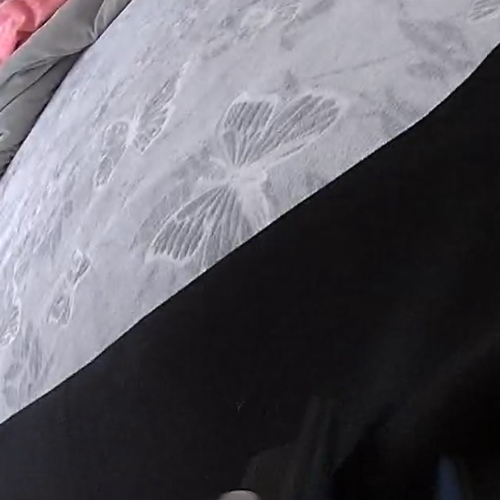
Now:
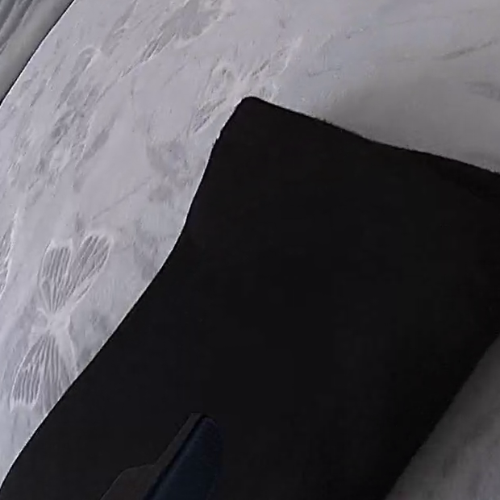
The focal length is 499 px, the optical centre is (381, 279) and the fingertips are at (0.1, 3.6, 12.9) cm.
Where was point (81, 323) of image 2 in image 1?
[286, 183]
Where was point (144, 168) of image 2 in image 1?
[397, 40]
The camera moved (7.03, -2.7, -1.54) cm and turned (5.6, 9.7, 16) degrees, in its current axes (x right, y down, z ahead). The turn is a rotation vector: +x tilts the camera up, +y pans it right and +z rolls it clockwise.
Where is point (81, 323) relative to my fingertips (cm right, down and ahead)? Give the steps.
Match in image 1: (286, 183)
Lens distortion: too large to triangulate
Estimated depth: about 22.6 cm
Right of the camera: about -15.6 cm
Down from the camera: about 2.3 cm
Offset = (right, down, depth) - fingertips = (-15.6, 2.3, 22.6) - (0.1, 3.6, 12.9) = (-15.7, -1.3, 9.7) cm
Between the fingers? no
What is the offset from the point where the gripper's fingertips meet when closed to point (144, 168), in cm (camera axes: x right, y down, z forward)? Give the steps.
Match in image 1: (397, 40)
Lens distortion: too large to triangulate
Estimated depth: about 24.6 cm
Right of the camera: about -12.9 cm
Down from the camera: about -6.1 cm
Offset = (right, down, depth) - fingertips = (-12.9, -6.1, 24.6) - (0.1, 3.6, 12.9) = (-13.0, -9.7, 11.7) cm
Between the fingers? no
